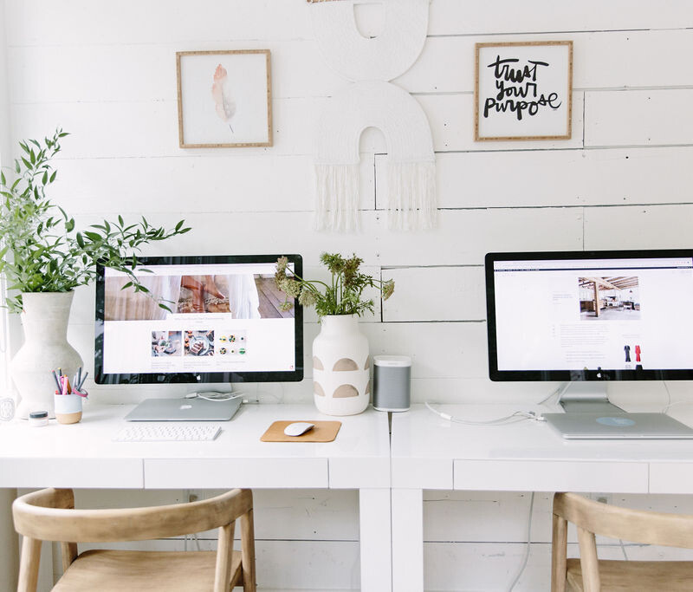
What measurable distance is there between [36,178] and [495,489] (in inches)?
63.9

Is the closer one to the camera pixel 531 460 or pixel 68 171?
pixel 531 460

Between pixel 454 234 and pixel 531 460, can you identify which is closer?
pixel 531 460

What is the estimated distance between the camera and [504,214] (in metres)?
1.78

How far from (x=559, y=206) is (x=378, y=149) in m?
0.58

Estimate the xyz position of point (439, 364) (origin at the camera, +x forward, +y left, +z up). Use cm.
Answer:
(181, -29, -21)

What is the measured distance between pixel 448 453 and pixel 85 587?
0.86 meters

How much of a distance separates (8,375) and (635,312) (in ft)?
6.12

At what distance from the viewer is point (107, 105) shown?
1.82 metres

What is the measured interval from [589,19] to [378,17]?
631mm

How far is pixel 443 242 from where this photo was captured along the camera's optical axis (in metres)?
1.80

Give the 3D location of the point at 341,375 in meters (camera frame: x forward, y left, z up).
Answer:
(1.62, 0.01, -0.22)

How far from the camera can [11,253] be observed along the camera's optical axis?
1.80 metres

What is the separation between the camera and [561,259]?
1.61 m

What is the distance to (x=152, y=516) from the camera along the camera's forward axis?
1033 mm

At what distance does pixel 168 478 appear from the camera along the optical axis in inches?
52.8

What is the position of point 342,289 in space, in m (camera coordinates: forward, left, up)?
(1.73, 0.01, 0.02)

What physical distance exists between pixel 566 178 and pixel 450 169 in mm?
352

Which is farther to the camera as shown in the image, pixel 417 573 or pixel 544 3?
pixel 544 3

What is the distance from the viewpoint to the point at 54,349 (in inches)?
65.9

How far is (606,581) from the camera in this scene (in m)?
1.30
